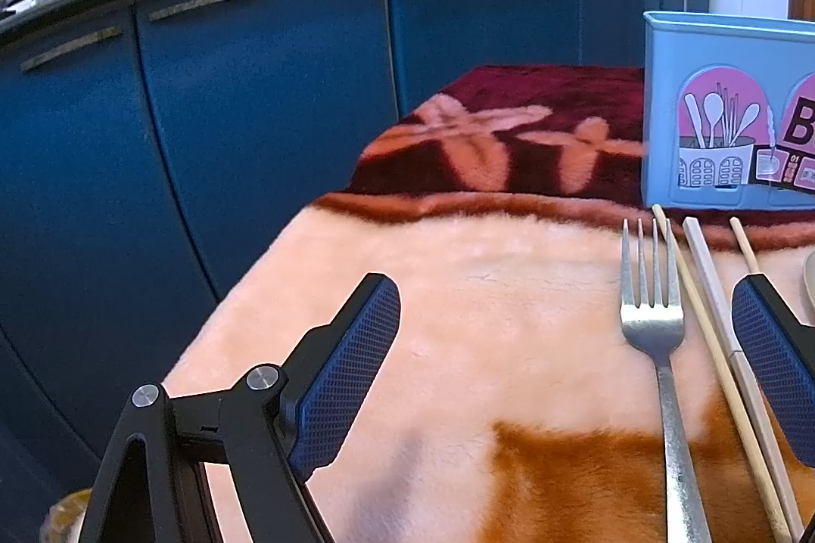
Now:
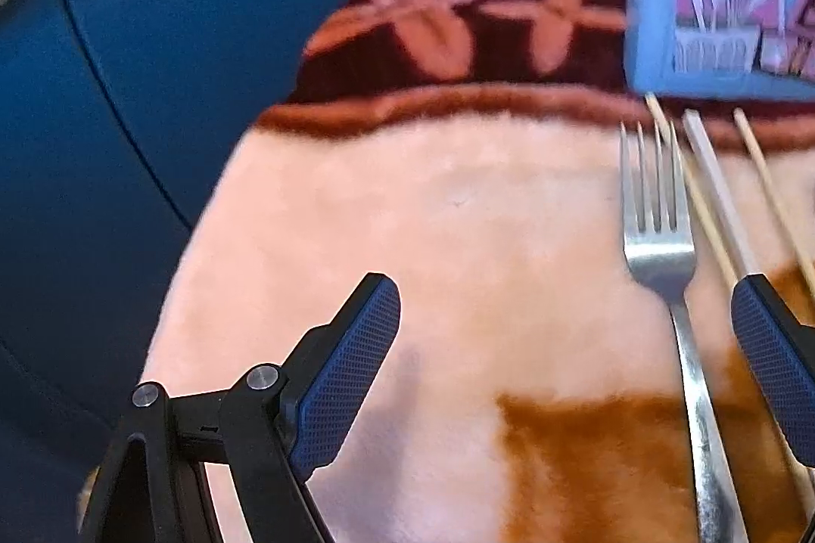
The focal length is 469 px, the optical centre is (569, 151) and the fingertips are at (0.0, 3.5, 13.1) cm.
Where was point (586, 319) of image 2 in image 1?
[582, 370]
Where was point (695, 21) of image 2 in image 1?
[695, 141]
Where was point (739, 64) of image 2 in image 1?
[737, 178]
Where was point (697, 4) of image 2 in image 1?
[696, 126]
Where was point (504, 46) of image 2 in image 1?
[536, 168]
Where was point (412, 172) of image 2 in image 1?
[445, 252]
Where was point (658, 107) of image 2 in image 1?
[661, 212]
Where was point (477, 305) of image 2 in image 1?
[487, 354]
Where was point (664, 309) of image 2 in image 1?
[651, 366]
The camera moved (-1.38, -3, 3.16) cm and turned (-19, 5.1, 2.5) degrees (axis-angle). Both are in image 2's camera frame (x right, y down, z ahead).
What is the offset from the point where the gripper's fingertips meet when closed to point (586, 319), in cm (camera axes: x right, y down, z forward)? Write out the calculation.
In image 1: (582, 370)
Lens distortion: too large to triangulate
Estimated depth ~ 14.5 cm
Right of the camera ~ 0.6 cm
Down from the camera ~ 5.5 cm
Offset = (right, down, depth) - fingertips = (0.6, 5.5, 14.5) - (0.0, 3.5, 13.1) = (0.6, 2.0, 1.4) cm
If I closed now, would that point be between the fingertips? no
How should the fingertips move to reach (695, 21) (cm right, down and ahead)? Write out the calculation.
In image 1: (695, 141)
Lens distortion: too large to triangulate
Estimated depth ~ 21.1 cm
Right of the camera ~ 6.0 cm
Down from the camera ~ -6.2 cm
Offset = (right, down, depth) - fingertips = (6.0, -6.2, 21.1) - (0.0, 3.5, 13.1) = (6.0, -9.7, 8.0) cm
If I closed now, would that point be between the fingertips? no
